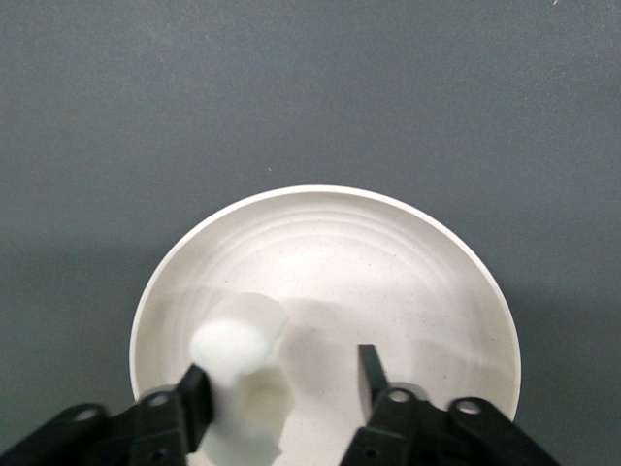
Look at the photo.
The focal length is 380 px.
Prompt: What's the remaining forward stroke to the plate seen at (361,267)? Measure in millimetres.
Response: Close to 38 mm.

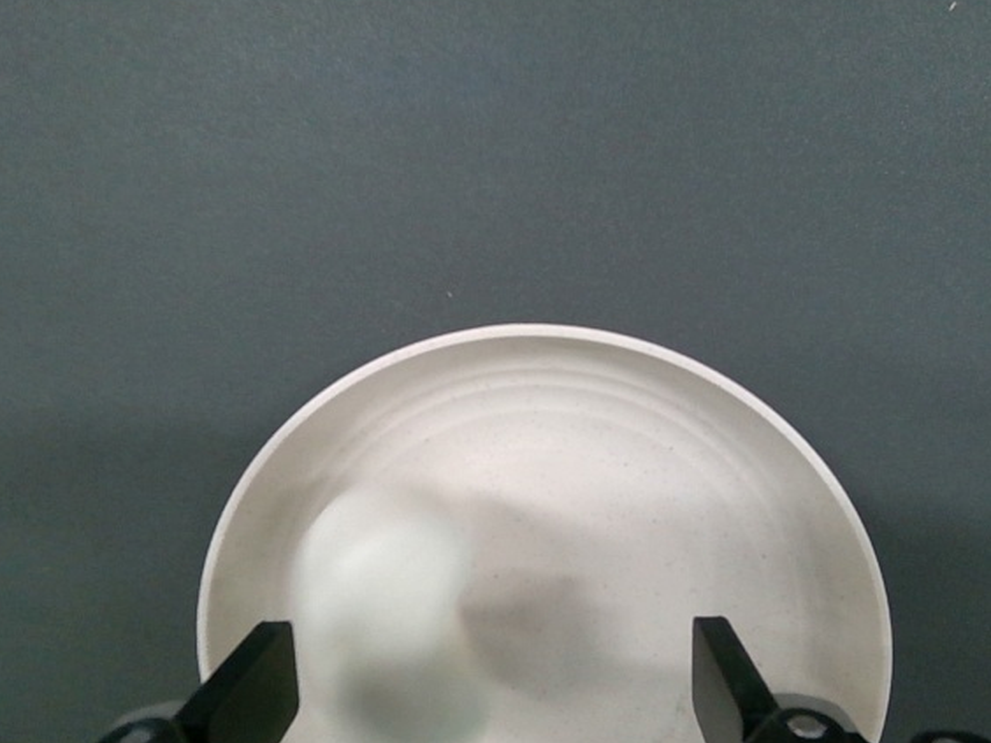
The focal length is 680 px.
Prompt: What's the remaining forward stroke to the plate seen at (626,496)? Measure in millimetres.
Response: Close to 42 mm.

